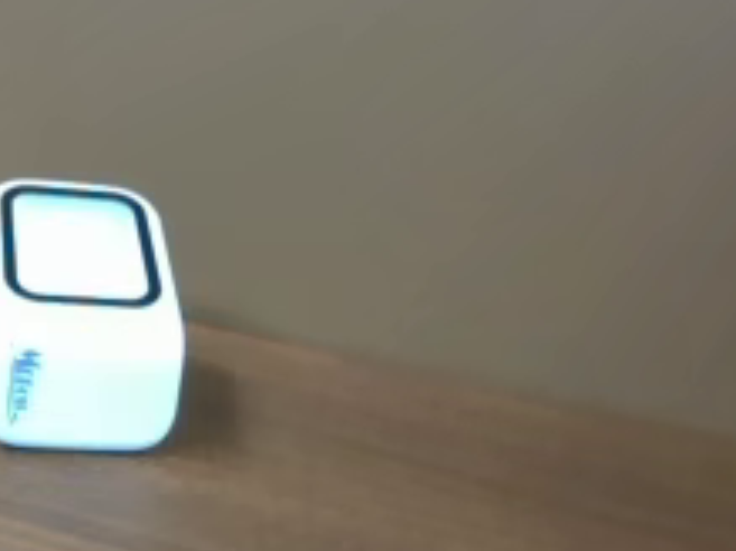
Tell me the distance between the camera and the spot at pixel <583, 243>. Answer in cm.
Close to 61.5 cm.
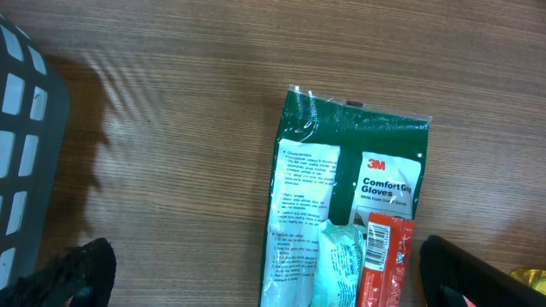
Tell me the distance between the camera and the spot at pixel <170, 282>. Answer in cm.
Close to 23.1 cm.
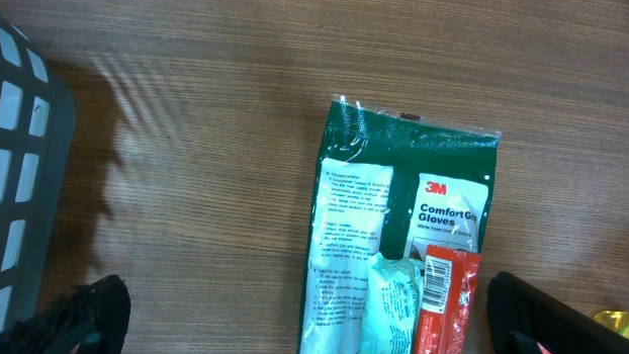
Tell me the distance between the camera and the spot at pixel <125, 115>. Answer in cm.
Close to 23.4 cm.
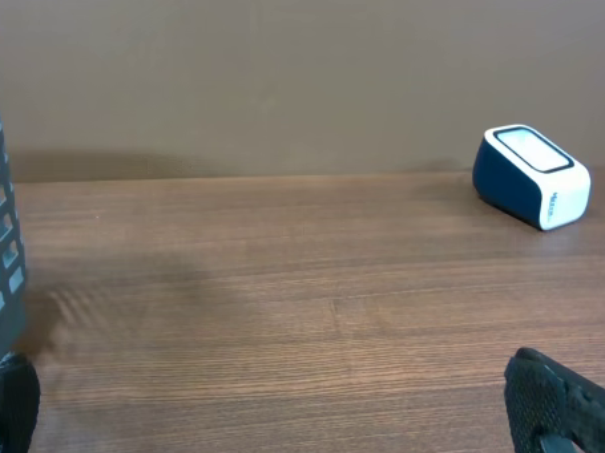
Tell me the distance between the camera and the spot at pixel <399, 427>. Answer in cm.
Close to 27.8 cm.
